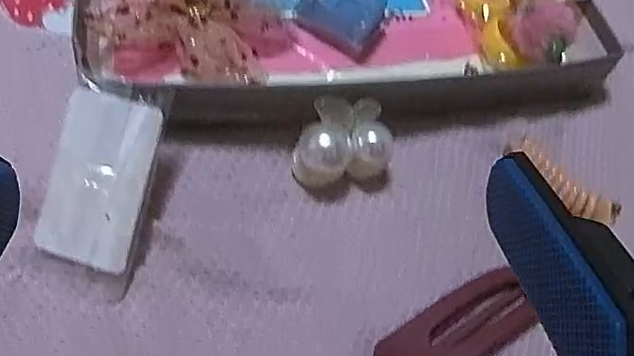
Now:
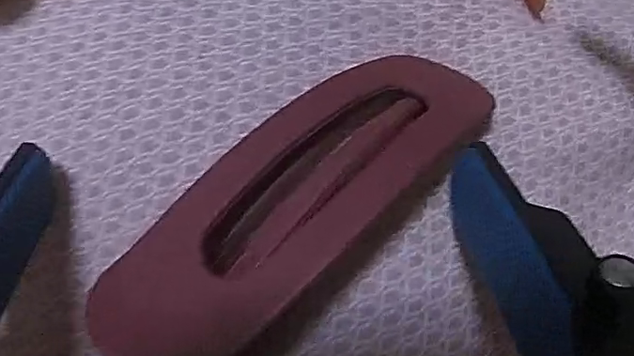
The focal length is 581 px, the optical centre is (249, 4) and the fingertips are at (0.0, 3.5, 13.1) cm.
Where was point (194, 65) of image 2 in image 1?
[428, 249]
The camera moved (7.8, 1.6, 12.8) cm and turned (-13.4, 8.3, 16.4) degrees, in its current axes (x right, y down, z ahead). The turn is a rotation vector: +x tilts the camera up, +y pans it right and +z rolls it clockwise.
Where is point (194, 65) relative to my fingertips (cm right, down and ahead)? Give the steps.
Same point in image 1: (428, 249)
Lens distortion: too large to triangulate
Depth by eye ≈ 13.8 cm
Right of the camera = (x − centre x) × depth ÷ focal length = (194 − 249) × 13.8 ÷ 581 = -1.3 cm
Down from the camera = (y − centre y) × depth ÷ focal length = (65 − 4) × 13.8 ÷ 581 = 1.4 cm
Offset = (right, down, depth) − fingertips = (-1.3, 1.4, 13.8) − (0.0, 3.5, 13.1) = (-1.3, -2.1, 0.7) cm
Would closing now pinch that exact spot? maybe
